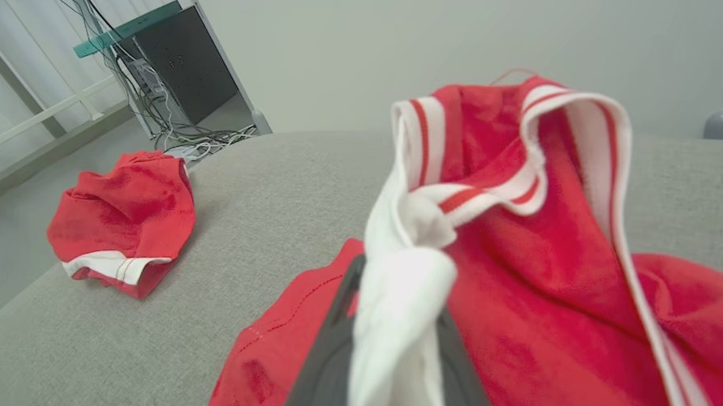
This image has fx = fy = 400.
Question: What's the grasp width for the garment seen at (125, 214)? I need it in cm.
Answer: Roughly 11 cm

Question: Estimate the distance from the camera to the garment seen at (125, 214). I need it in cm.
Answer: Roughly 34 cm

